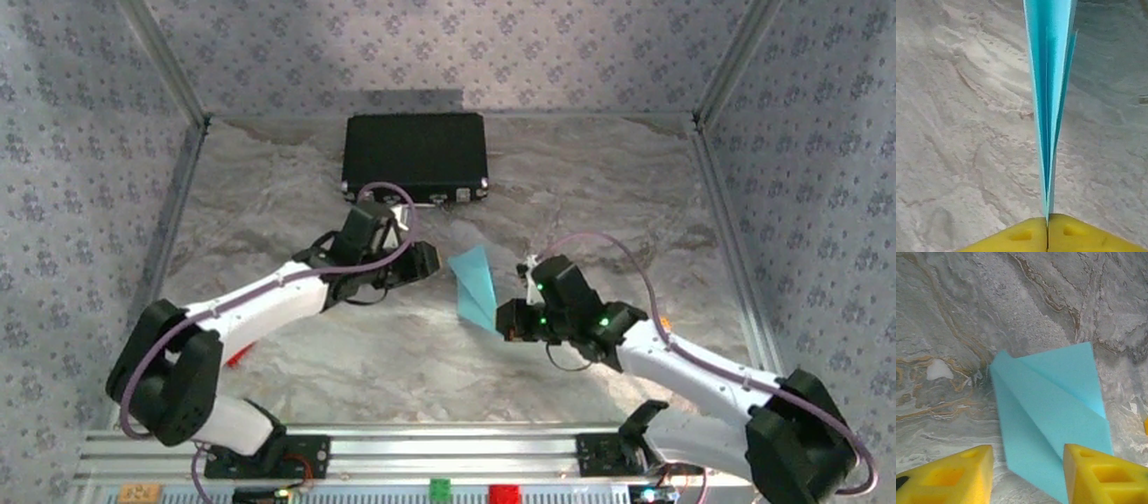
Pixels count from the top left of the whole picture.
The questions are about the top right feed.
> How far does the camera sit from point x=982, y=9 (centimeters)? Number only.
22.7
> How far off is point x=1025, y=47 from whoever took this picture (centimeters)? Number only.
20.4
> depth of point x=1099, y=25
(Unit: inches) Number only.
6.8
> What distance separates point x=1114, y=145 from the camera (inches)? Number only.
6.6
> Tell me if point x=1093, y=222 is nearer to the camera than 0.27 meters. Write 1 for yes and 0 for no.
1
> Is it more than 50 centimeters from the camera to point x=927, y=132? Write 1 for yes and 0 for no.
0
